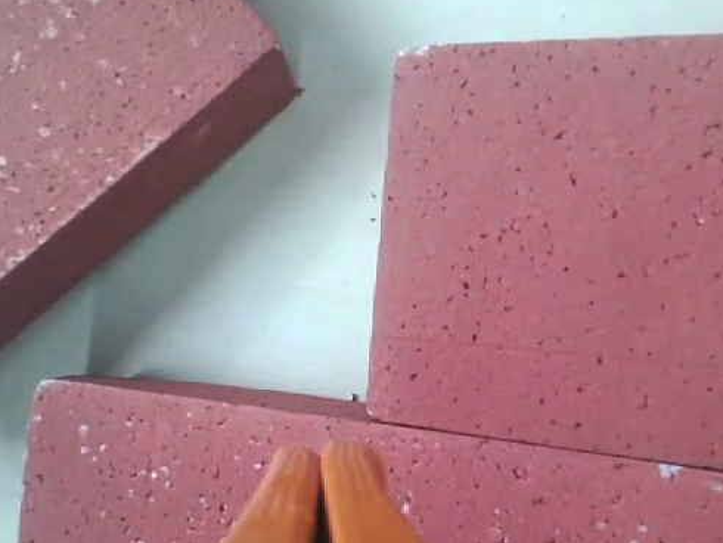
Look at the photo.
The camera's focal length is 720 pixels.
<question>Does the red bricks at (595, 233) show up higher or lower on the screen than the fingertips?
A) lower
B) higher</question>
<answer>B</answer>
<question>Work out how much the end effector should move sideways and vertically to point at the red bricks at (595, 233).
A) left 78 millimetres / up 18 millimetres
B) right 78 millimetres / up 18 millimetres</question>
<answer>B</answer>
